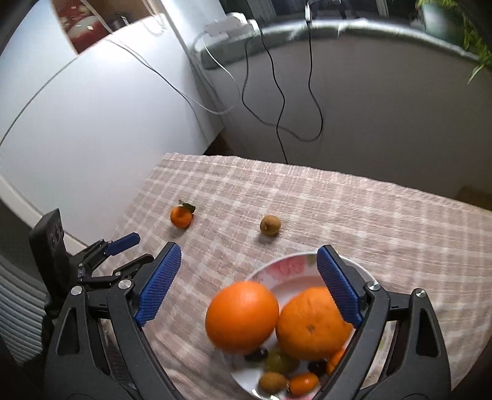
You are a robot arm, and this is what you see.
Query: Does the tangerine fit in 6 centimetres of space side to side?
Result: yep
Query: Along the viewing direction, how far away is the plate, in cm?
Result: 19.8
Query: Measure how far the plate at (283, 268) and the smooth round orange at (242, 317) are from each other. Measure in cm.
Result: 8.4
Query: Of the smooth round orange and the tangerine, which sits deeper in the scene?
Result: tangerine
